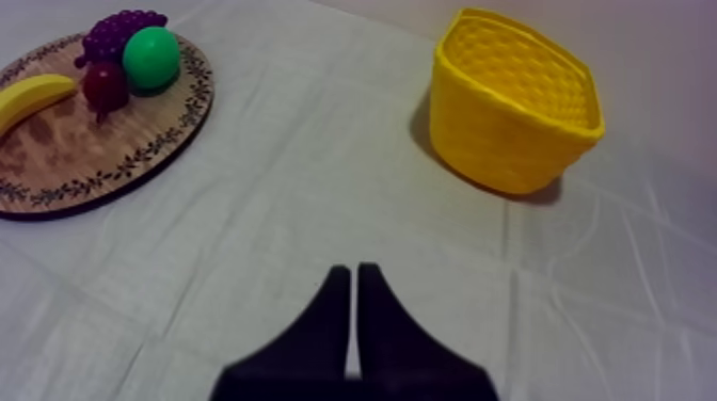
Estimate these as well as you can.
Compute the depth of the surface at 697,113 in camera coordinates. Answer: around 54.0 cm
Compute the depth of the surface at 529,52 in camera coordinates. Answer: around 47.2 cm
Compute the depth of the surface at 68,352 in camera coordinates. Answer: around 20.5 cm
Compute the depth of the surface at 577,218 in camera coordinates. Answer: around 41.3 cm
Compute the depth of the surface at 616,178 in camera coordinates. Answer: around 48.9 cm
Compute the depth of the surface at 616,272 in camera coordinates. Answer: around 37.2 cm
